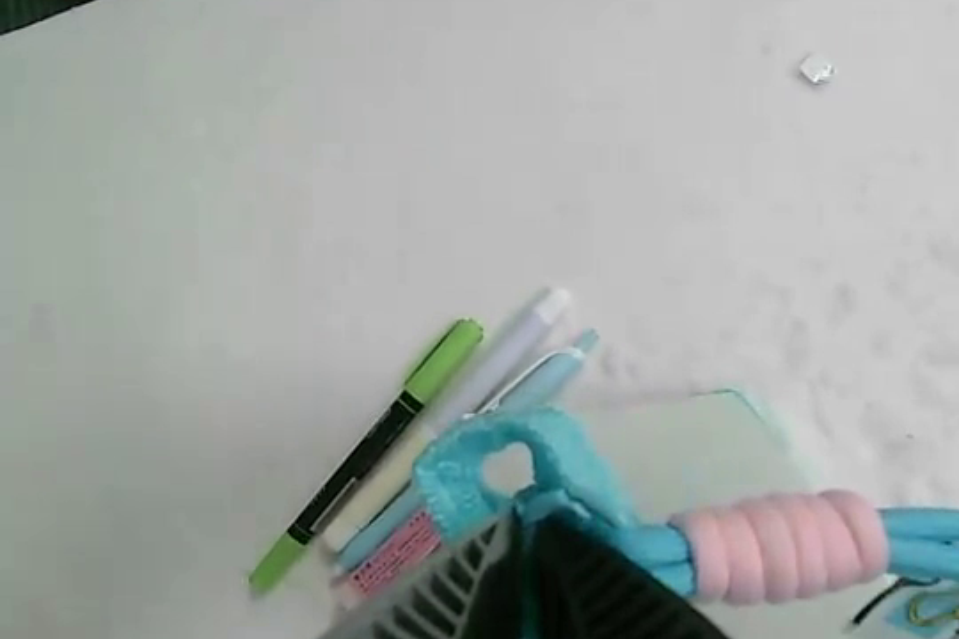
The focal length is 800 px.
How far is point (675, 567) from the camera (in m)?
0.125
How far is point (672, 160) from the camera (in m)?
0.326
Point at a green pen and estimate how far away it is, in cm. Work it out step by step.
Location: (459, 343)
Opposite edges: (250, 587), (475, 324)
Size in pixels = sqrt((475 - 250)^2 + (587 - 324)^2) = 346 px
Real size: about 13.3 cm
Distance from the camera = focal length * real size / size in pixels = 800 * 13.3 / 346 = 30.8 cm
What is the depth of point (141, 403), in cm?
34.2
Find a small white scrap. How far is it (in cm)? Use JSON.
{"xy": [819, 70], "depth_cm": 32.3}
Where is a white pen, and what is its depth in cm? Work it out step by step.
Location: (530, 325)
Opposite edges: (327, 543), (563, 290)
Size in pixels = sqrt((563 - 327)^2 + (543 - 290)^2) = 346 px
Real size: about 13.5 cm
Distance from the camera = focal length * real size / size in pixels = 800 * 13.5 / 346 = 31.2 cm
